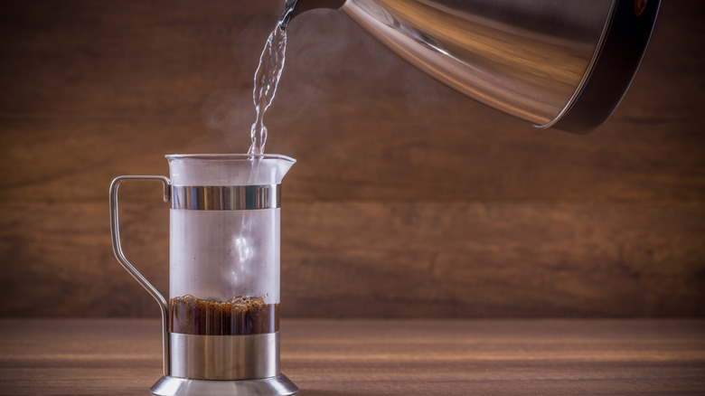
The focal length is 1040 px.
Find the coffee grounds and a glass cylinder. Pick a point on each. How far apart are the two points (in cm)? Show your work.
Coffee grounds: pixel (222, 316), depth ≈ 67.6 cm
Glass cylinder: pixel (224, 243), depth ≈ 68.5 cm
Gap across the image ≈ 4.7 cm
Depth gap = 68.5 − 67.6 = 0.9 cm
Straight-line distance = √(gap across the image² + depth gap²) = √(4.7² + 0.9²) = 4.8 cm
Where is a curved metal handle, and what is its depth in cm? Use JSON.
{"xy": [130, 267], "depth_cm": 68.9}
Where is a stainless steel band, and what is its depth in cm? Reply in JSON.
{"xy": [224, 356], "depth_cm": 67.2}
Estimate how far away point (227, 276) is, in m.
0.684
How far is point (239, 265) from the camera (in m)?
0.686
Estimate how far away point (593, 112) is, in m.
0.619
